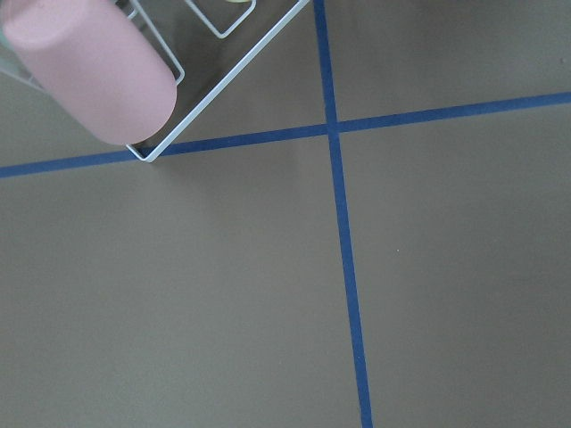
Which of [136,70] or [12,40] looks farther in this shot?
[136,70]

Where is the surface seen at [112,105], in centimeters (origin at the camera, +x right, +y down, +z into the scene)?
(-11.5, -7.4, 27.6)

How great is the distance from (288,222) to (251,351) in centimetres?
12.4

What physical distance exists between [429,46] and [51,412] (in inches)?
19.23

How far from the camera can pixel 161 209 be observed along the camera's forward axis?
385mm

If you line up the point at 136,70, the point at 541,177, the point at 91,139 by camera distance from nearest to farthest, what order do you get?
the point at 136,70 → the point at 541,177 → the point at 91,139

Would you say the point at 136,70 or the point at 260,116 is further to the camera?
the point at 260,116

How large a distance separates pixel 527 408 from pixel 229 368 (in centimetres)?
26.9

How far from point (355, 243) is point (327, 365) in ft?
0.37

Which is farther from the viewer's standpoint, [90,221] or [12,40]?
[90,221]

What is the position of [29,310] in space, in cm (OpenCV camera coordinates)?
(-24.4, 9.0, 39.4)

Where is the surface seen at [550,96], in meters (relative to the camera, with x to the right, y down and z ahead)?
(0.233, -0.105, 0.364)

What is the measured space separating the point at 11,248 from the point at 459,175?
1.387 feet

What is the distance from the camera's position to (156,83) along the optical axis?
0.29 m

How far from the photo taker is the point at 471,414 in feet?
1.21

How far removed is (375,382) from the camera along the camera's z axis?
1.230ft

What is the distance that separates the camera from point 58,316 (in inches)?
15.43

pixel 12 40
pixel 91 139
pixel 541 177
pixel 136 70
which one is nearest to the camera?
pixel 12 40

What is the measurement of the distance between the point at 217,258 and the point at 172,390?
131 millimetres

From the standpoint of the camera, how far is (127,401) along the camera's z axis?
1.275 ft

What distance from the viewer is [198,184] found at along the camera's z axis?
38.3 centimetres

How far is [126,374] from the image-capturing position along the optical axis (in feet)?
1.27

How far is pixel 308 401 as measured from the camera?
378mm
